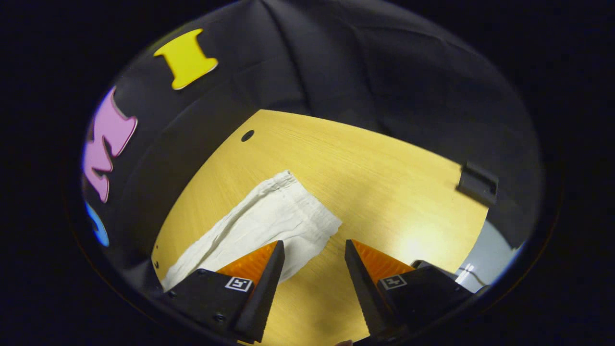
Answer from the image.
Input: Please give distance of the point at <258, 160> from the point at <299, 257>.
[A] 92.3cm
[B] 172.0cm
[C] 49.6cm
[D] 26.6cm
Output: [D] 26.6cm
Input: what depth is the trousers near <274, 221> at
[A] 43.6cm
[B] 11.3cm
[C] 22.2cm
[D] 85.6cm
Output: [C] 22.2cm
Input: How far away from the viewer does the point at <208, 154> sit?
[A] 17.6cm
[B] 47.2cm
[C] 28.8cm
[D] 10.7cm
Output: [B] 47.2cm
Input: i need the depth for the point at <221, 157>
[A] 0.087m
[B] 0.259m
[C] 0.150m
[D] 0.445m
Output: [D] 0.445m
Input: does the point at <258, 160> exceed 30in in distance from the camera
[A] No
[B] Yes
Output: [A] No
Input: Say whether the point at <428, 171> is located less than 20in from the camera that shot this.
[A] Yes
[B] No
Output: [A] Yes
